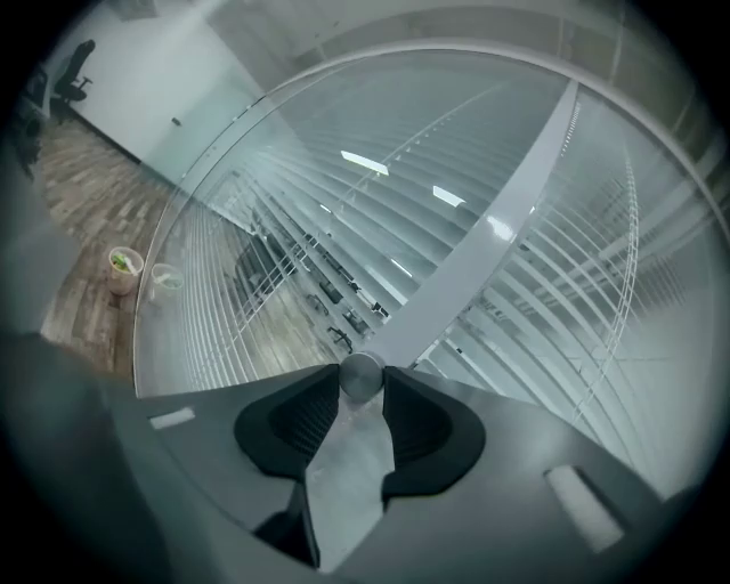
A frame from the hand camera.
> Estimate the distance between the camera and the small round metal knob at <362, 374>. In metres, please.
It's 0.10 meters away.
> Estimate the distance between the camera and point <457, 389>. In metres, please.
It's 0.07 meters away.
> Estimate the distance between the camera and point <424, 331>. In metres, please.
It's 0.10 meters away.
> Estimate the distance between the camera and point <373, 396>. In metres, please.
It's 0.10 meters away.
> Estimate the distance between the camera and point <375, 375>. In metres, please.
It's 0.10 meters away.
> Estimate the distance between the camera and point <422, 406>. In metres, please.
It's 0.06 meters away.
> Measure the straight-line distance from point <424, 331> to the small round metal knob at <362, 374>. In metres, please.
That's roughly 0.05 meters.
